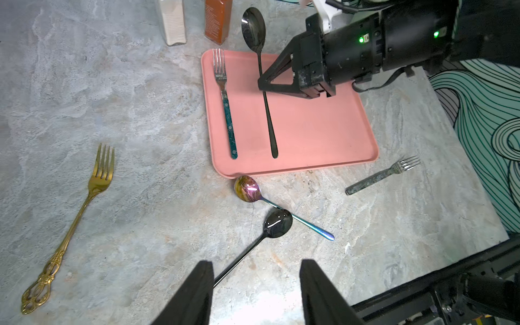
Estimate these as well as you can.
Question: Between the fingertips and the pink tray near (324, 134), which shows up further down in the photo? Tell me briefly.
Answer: The fingertips are further down in the photo.

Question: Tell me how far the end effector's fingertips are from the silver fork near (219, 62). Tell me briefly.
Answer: approx 39.2 centimeters

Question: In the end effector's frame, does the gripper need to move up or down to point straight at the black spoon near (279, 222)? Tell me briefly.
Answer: It's down in the gripper's frame.

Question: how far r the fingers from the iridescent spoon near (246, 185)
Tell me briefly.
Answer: I estimate 20.8 centimeters.

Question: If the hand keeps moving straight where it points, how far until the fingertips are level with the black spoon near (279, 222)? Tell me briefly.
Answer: 16.7 centimeters or so.

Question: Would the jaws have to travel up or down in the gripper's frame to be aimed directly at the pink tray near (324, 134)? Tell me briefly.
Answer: It's down in the gripper's frame.

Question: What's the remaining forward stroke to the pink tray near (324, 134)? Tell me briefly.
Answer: Estimated 32.9 centimeters.

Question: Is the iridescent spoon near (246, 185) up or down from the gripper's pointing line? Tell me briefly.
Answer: Go down.

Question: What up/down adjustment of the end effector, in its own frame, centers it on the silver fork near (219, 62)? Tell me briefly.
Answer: Move 9.4 centimeters up.

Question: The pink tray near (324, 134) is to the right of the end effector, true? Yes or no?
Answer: yes

